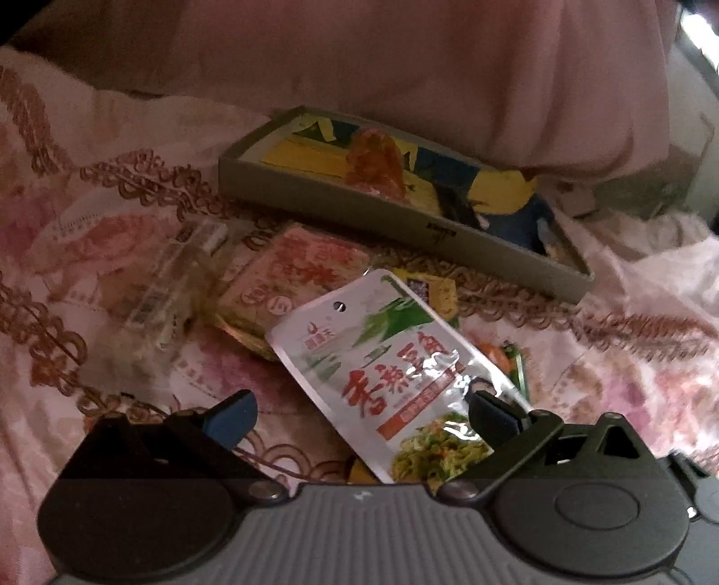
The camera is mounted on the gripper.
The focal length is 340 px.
> From where the camera sits, does the silver snack pouch located at (382, 365) lie nearer than the grey tray located at (341, 198)?
a) Yes b) No
a)
> What's the camera's distance to the large pink pillow located at (449, 76)?
a) 0.144 m b) 0.693 m c) 0.411 m d) 0.244 m
c)
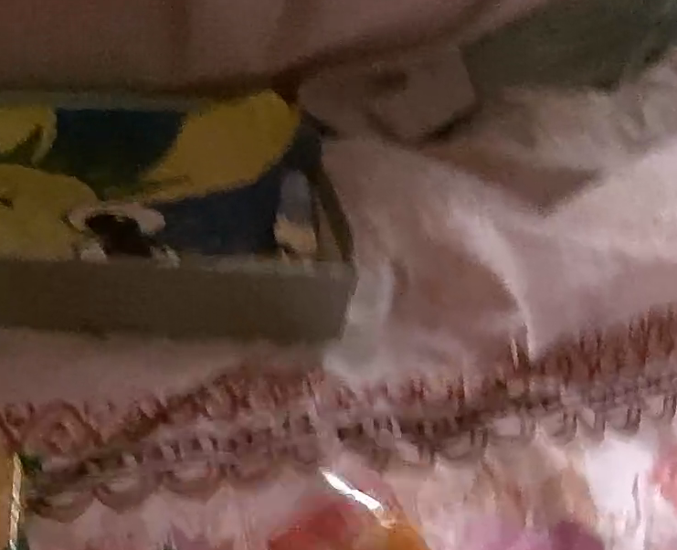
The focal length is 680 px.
> From where the camera sits, does the floral bedspread located at (604, 305) lie nearer than the shallow grey box located at (10, 292)?
a) Yes b) No
b)
> What's the camera's distance to the point at (209, 174)?
a) 0.431 m b) 0.289 m
a)
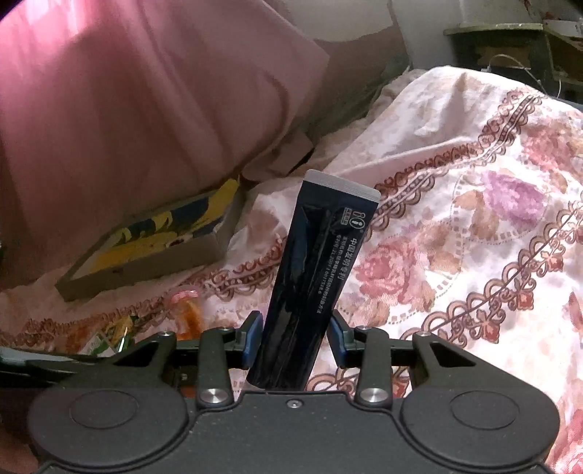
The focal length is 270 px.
> From where the camera sits, does the dark blue packet located at (313, 287) lie nearer than the point at (237, 187)?
a) Yes b) No
a)
> What's the camera's distance to the point at (374, 295)?
a) 0.234 m b) 0.413 m
a)
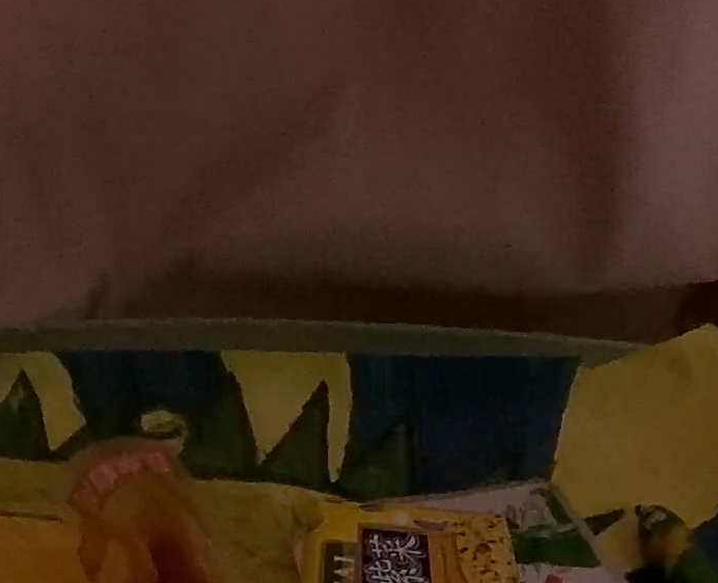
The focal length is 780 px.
> What's the camera's distance to the point at (550, 520)?
a) 0.243 m b) 0.377 m
a)
